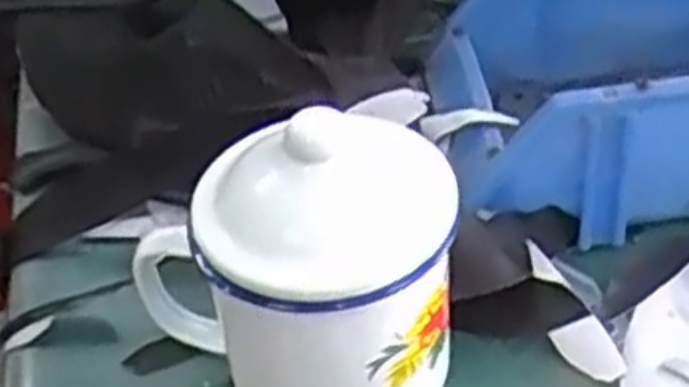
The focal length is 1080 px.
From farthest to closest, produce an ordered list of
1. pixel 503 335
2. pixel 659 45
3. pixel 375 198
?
pixel 659 45
pixel 503 335
pixel 375 198

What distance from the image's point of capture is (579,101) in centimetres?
40.6

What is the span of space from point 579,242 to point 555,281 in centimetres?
4.1

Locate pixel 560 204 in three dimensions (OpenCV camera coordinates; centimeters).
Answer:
(8.9, 0.5, 44.1)

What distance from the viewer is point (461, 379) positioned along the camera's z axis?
40.2 cm

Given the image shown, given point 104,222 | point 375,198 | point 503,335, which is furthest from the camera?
point 104,222

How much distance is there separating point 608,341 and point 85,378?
200 millimetres

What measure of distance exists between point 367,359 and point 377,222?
4.5 cm

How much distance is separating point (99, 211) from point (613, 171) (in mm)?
216

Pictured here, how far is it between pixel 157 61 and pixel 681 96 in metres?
0.238

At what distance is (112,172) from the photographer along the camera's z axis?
1.512 feet

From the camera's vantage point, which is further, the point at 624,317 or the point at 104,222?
the point at 104,222

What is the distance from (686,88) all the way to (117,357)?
244 mm

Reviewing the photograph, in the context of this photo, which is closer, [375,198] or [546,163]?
[375,198]

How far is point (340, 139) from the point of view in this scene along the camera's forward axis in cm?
33.7

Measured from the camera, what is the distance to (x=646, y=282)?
42.5cm

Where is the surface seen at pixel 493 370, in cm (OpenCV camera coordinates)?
(5.6, 6.7, 40.7)

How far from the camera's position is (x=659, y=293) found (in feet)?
1.382

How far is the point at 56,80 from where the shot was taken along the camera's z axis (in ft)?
1.754

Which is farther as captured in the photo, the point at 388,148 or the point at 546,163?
the point at 546,163

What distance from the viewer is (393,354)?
1.160 feet

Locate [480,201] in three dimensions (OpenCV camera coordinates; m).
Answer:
(0.055, 0.003, 0.432)

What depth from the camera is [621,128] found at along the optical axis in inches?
16.20
